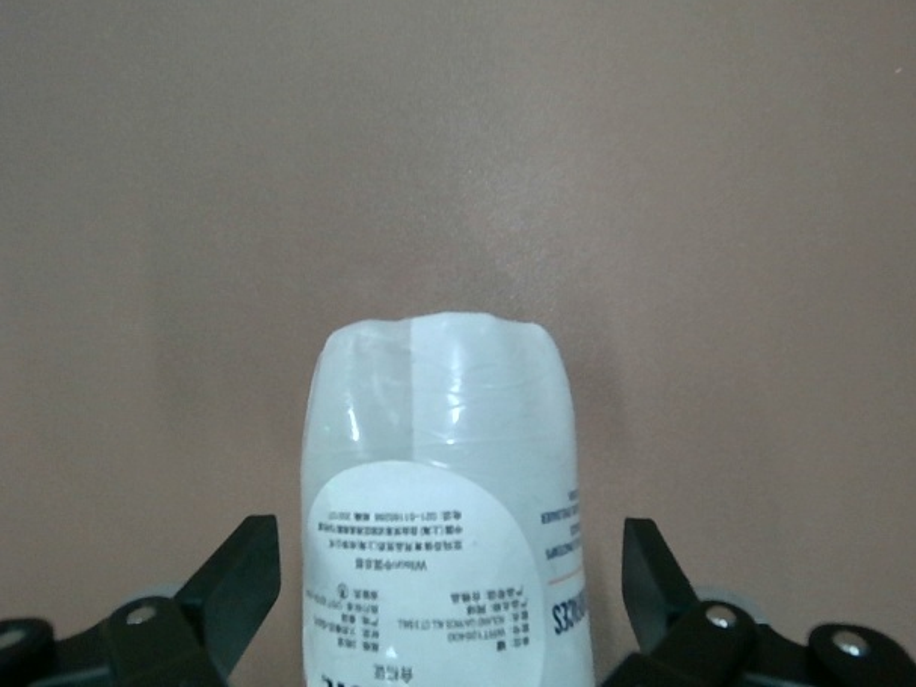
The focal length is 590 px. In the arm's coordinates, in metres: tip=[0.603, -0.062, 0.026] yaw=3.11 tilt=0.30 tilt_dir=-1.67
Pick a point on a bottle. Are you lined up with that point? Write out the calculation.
Bottle: at (441, 505)
Where the gripper would land: (451, 552)
Offset right in the image: about 0.000 m
Offset up in the image: about 0.016 m
Image right, in the arm's axes = (cos(yaw), sin(yaw)) = (cos(3.11), sin(3.11)) = (-1.000, 0.032)
Image up, in the arm's axes = (-sin(yaw), cos(yaw)) = (-0.032, -1.000)
Move = offset right * image right + offset up * image up = 0.000 * (-1.000, 0.032) + 0.016 * (-0.032, -1.000) = (-0.001, -0.016) m
New position = tip + move = (0.603, -0.062) + (-0.001, -0.016) = (0.602, -0.078) m
Length of the move = sqrt((-0.001)^2 + (-0.016)^2) = 0.016 m
Lined up (within 0.02 m)? 0.016 < 0.02, so yes
